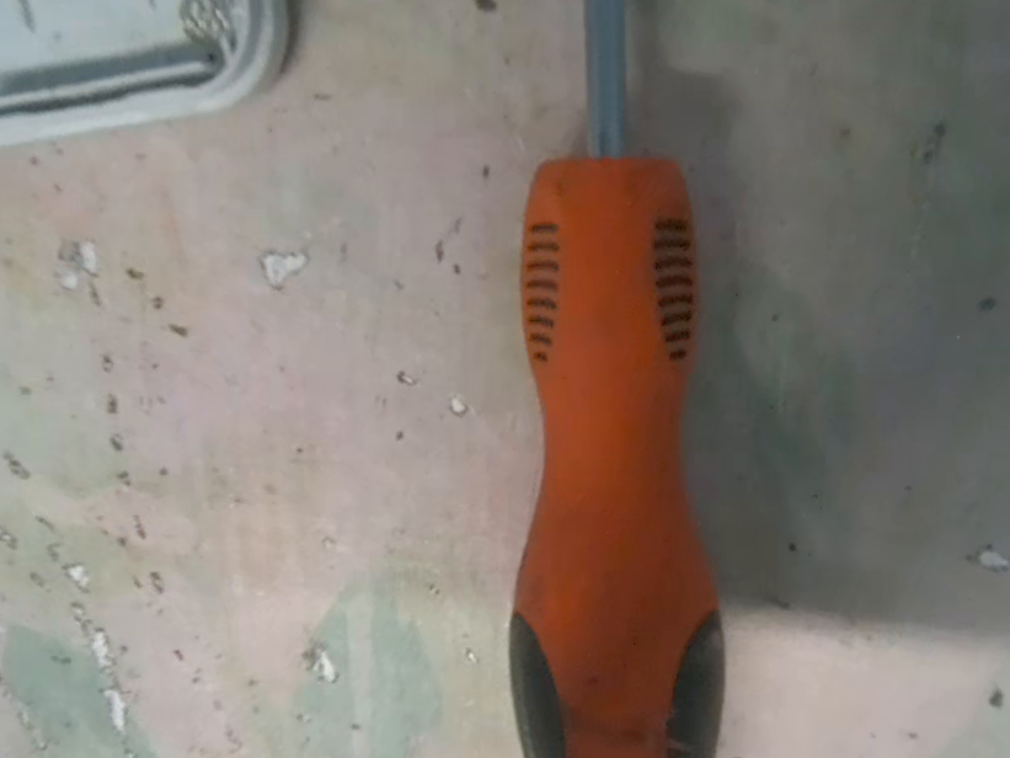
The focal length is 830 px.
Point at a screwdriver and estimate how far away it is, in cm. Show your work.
Location: (619, 614)
Opposite edges: (522, 316), (699, 316)
Size in the image = 699 - 522 = 177 px
Real size ≈ 2.3 cm
Depth = focal length * real size / size in the image = 830 * 2.3 / 177 = 10.8 cm
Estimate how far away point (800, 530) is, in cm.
12.8
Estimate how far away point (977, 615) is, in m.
0.130
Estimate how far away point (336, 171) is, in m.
0.117
